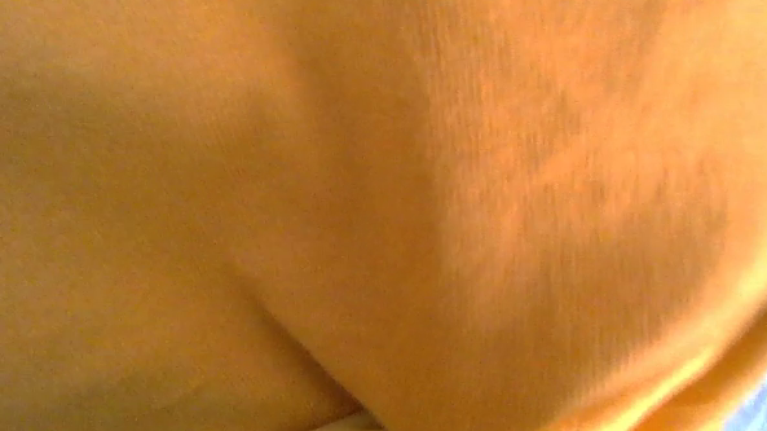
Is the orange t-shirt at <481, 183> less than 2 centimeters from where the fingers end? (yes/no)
no
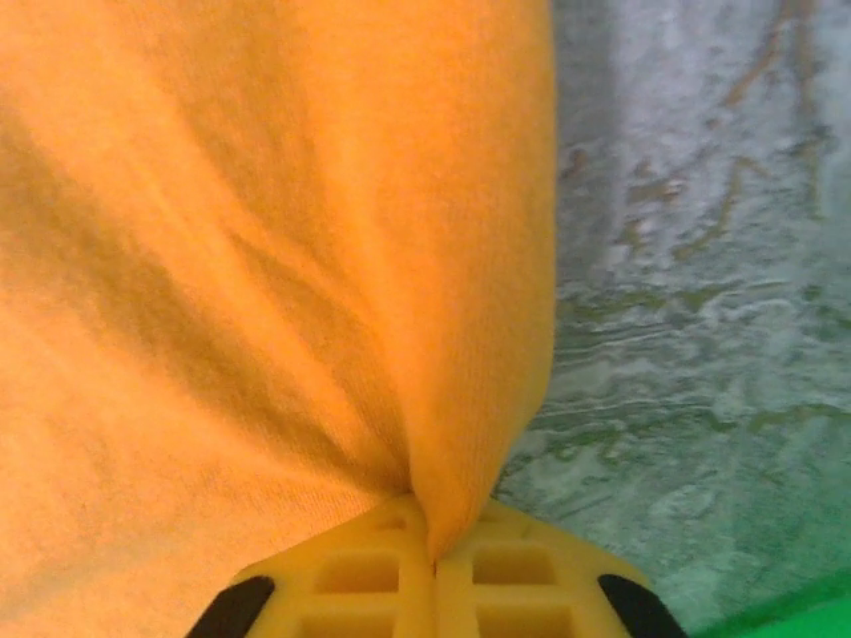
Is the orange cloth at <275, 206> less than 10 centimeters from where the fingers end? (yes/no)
yes
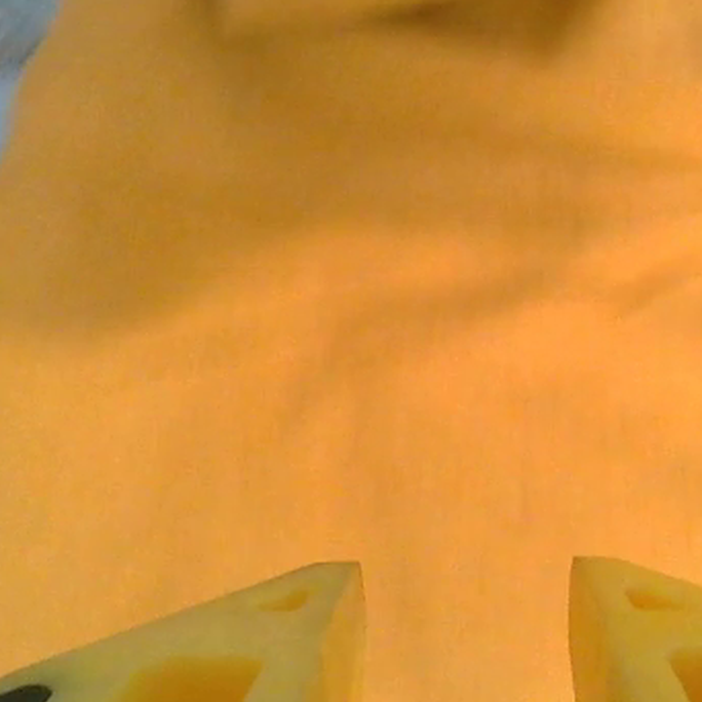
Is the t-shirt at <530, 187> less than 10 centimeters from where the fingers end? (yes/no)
yes
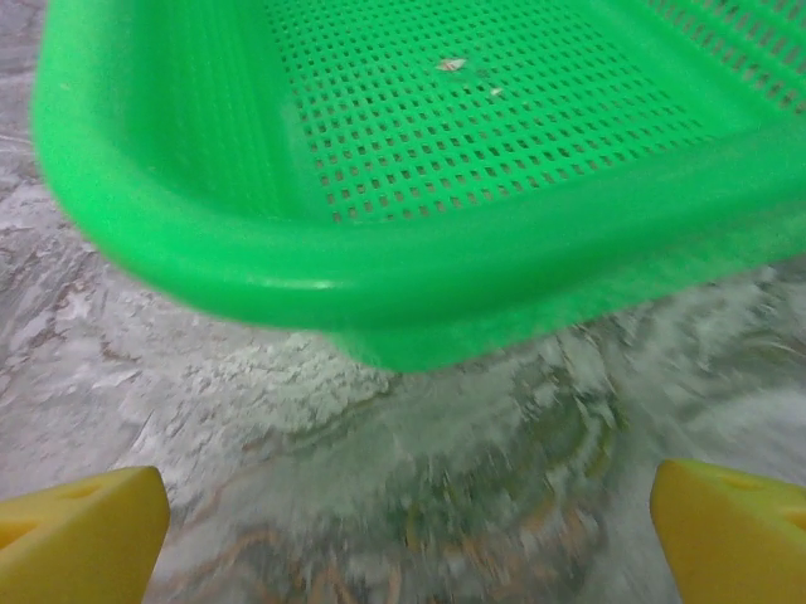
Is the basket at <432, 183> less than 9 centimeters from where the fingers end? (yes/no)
no
